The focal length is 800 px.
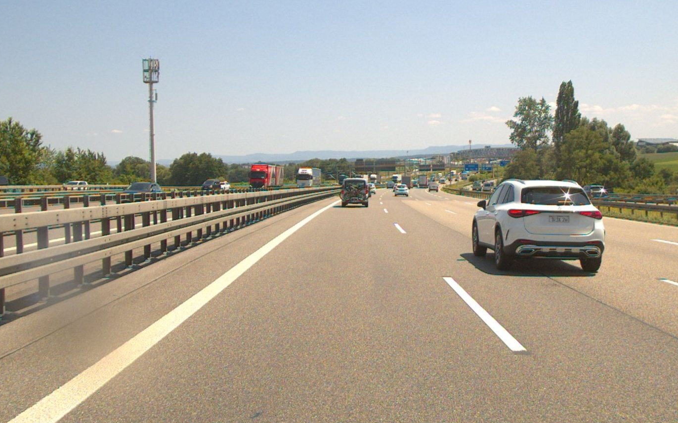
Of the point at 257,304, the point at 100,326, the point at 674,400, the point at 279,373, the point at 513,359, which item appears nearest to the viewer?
the point at 674,400

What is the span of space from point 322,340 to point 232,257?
9.06m

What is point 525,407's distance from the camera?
5.58m

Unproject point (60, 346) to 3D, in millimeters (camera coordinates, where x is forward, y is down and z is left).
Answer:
(7745, 1229, 2658)

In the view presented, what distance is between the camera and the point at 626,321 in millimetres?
9182

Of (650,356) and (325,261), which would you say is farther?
(325,261)

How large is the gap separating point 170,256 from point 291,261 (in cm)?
277

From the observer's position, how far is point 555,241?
12.7 meters

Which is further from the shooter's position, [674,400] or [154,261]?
[154,261]

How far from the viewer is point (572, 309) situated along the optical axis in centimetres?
1012

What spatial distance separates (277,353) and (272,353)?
0.20ft

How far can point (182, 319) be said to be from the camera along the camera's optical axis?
362 inches

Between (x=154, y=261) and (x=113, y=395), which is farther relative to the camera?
(x=154, y=261)

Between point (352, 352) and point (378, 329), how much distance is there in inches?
45.3

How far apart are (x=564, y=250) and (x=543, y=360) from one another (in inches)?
231

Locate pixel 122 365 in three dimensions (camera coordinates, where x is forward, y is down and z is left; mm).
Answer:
(6884, 1244, 1837)

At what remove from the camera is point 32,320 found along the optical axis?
915cm

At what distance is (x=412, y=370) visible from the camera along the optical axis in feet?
21.8

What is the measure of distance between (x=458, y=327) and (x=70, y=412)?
14.7 feet

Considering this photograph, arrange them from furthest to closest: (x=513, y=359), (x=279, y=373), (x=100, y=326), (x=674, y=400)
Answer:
(x=100, y=326)
(x=513, y=359)
(x=279, y=373)
(x=674, y=400)

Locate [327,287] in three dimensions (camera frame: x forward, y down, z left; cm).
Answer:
(1201, 109, 18)

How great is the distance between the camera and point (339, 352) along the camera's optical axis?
7446 mm

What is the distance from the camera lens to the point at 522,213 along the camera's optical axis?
1313 cm
